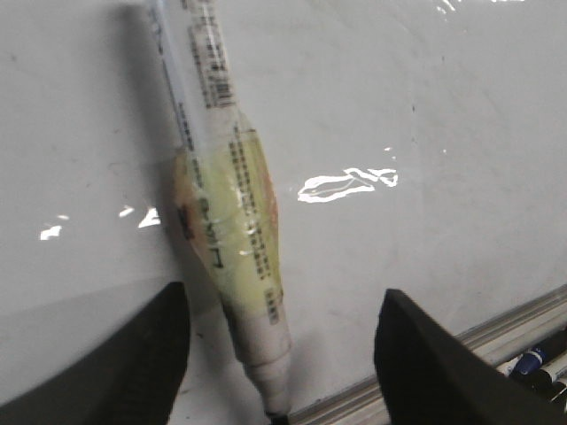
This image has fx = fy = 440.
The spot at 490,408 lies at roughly seven centimetres from the camera.
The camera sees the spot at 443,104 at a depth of seventeen centimetres.
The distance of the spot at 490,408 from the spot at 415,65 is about twelve centimetres.
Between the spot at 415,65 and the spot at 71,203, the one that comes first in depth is the spot at 71,203.
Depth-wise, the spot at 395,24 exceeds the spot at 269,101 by two centimetres.
